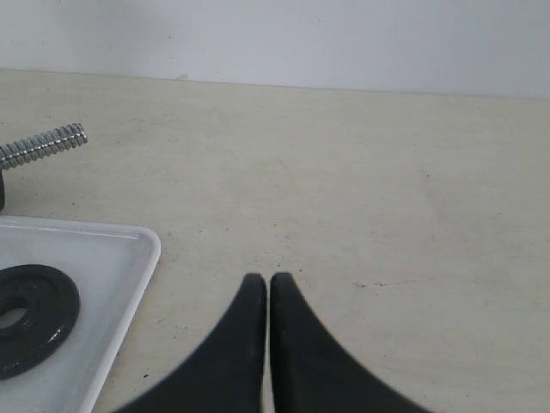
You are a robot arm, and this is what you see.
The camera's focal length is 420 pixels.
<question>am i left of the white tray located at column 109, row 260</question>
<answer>no</answer>
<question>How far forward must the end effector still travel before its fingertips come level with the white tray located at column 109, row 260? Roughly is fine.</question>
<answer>Close to 22 centimeters.</answer>
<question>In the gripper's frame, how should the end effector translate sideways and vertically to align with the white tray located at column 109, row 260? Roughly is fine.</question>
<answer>Move the gripper 14 centimeters to the left and 11 centimeters down.</answer>
